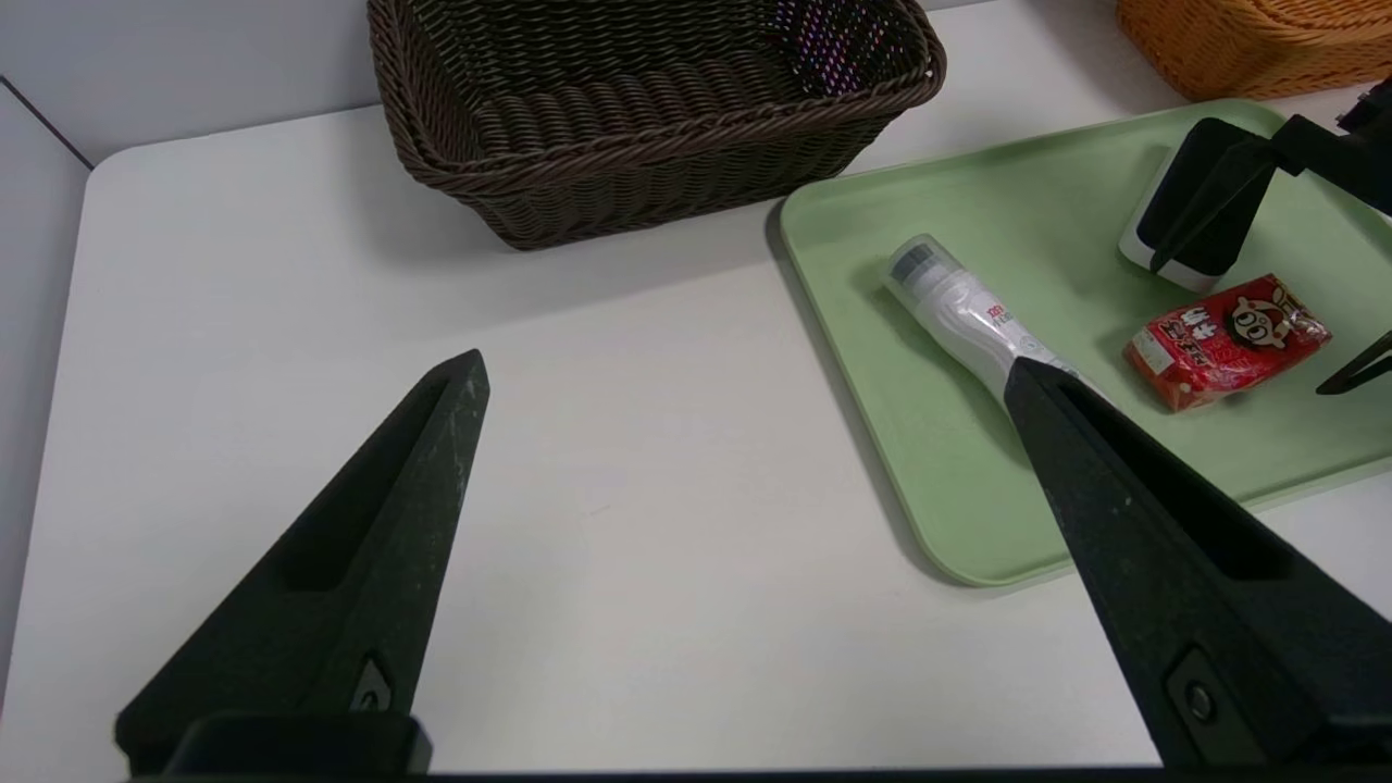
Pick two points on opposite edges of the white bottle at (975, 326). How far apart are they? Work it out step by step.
True size ~ 3.8 cm
Opposite edges: (950, 354), (999, 301)
Apparent size = sqrt((999 - 950)**2 + (354 - 301)**2) = 72 px
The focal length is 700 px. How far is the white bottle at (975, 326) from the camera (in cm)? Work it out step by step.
Distance = focal length * true size / apparent size = 700 * 3.8 / 72 = 36.9 cm
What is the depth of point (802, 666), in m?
0.325
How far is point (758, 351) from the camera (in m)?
0.407
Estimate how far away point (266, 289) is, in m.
0.422
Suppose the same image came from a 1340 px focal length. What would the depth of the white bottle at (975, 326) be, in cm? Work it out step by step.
Distance = focal length * true size / apparent size = 1340 * 3.8 / 72 = 70.7 cm
